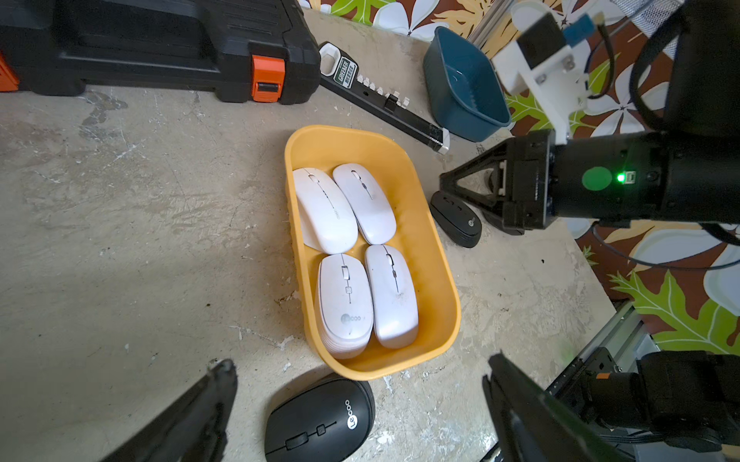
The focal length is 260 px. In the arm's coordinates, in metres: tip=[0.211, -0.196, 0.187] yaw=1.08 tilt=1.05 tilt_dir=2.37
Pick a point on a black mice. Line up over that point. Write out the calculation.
Black mice: pixel (320, 426)
Going straight down, the gripper lands at: (282, 380)
Gap right in the image ≈ 0.030 m
Gap up in the image ≈ -0.031 m
Image right, in the arm's axes = (cos(yaw), sin(yaw)) = (cos(1.08), sin(1.08)) = (0.471, 0.882)
Image up, in the arm's axes = (-sin(yaw), cos(yaw)) = (-0.882, 0.471)
Move = gap right × image right + gap up × image up = 0.030 × (0.471, 0.882) + (-0.031) × (-0.882, 0.471) = (0.041, 0.012) m
Goal = tip + move = (0.211, -0.196) + (0.041, 0.012) = (0.252, -0.184) m
Length of the move = √(0.041² + 0.012²) = 0.043 m
Lined up to begin with (within 0.02 m)? 0.043 ≥ 0.02, so no
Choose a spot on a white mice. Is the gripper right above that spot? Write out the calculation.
White mice: pixel (358, 185)
Going straight down, the gripper lands at: (282, 380)
Gap right in the image ≈ 0.055 m
Gap up in the image ≈ 0.202 m
Image right, in the arm's axes = (cos(yaw), sin(yaw)) = (cos(1.08), sin(1.08)) = (0.471, 0.882)
Image up, in the arm's axes = (-sin(yaw), cos(yaw)) = (-0.882, 0.471)
Move = gap right × image right + gap up × image up = 0.055 × (0.471, 0.882) + 0.202 × (-0.882, 0.471) = (-0.152, 0.144) m
Goal = tip + move = (0.211, -0.196) + (-0.152, 0.144) = (0.059, -0.052) m
Length of the move = √((-0.152)² + 0.144²) = 0.209 m
Lined up (within 0.02 m)? 0.209 ≥ 0.02, so no
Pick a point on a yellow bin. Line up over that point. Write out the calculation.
Yellow bin: pixel (320, 146)
Going straight down, the gripper lands at: (282, 380)
Gap right in the image ≈ -0.001 m
Gap up in the image ≈ 0.229 m
Image right, in the arm's axes = (cos(yaw), sin(yaw)) = (cos(1.08), sin(1.08)) = (0.471, 0.882)
Image up, in the arm's axes = (-sin(yaw), cos(yaw)) = (-0.882, 0.471)
Move = gap right × image right + gap up × image up = -0.001 × (0.471, 0.882) + 0.229 × (-0.882, 0.471) = (-0.202, 0.107) m
Goal = tip + move = (0.211, -0.196) + (-0.202, 0.107) = (0.009, -0.089) m
Length of the move = √((-0.202)² + 0.107²) = 0.229 m
Lined up to begin with (within 0.02 m)? 0.229 ≥ 0.02, so no
